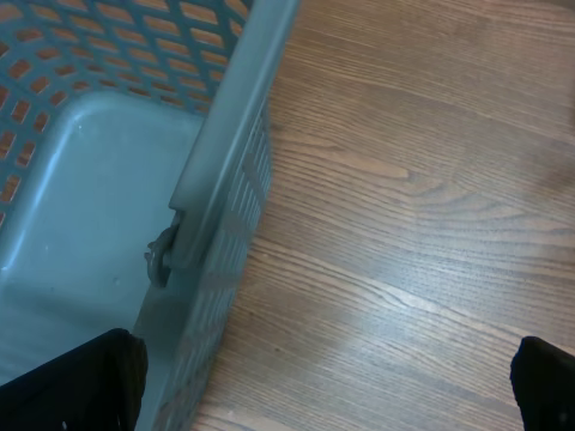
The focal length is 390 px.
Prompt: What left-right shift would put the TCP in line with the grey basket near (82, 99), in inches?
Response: 9.8 inches left

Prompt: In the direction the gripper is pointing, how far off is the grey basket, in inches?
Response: 13.3 inches

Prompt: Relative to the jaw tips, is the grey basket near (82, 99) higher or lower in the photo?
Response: higher

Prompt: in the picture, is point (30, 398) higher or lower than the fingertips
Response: lower

